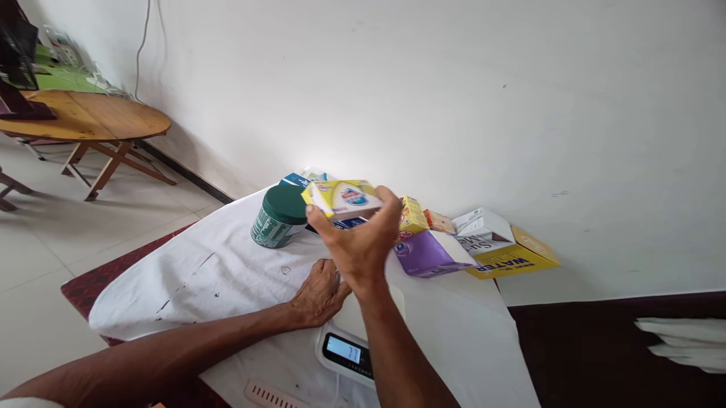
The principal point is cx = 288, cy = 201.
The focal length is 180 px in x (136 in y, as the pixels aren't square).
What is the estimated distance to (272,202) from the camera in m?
0.286

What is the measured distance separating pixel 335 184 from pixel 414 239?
366 millimetres

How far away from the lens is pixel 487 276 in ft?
1.654

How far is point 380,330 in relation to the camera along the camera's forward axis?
0.606 ft

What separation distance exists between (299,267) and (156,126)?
1.131 metres

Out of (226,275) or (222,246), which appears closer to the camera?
(226,275)

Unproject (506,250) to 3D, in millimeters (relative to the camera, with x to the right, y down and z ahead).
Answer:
(525, 155, 438)

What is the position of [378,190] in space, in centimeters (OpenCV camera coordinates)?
(12.2, -2.0, 24.6)

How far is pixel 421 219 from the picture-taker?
0.450 metres

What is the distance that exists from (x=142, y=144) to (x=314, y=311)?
6.289 ft

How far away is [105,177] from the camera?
1.021 metres

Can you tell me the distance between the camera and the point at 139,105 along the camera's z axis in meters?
1.066

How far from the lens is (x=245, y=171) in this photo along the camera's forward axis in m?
0.978

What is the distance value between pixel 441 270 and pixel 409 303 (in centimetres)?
12.7

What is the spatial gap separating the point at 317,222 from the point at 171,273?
10.52 inches

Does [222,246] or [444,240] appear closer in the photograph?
[222,246]

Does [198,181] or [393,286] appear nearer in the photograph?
[393,286]

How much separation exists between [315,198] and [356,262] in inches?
4.04

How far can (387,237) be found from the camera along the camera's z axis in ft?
0.656

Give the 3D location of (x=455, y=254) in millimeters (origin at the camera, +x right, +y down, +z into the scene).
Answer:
(342, 143, 373)

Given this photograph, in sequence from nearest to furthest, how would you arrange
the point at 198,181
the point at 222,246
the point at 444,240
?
the point at 222,246, the point at 444,240, the point at 198,181

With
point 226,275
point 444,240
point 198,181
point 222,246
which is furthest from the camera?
point 198,181

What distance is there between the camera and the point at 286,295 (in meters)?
0.318
